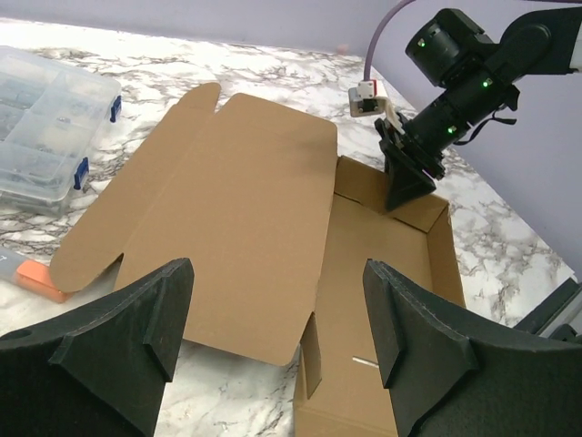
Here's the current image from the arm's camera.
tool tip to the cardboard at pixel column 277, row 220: 241 mm
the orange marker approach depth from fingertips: 80 mm
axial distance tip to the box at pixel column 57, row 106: 267 mm
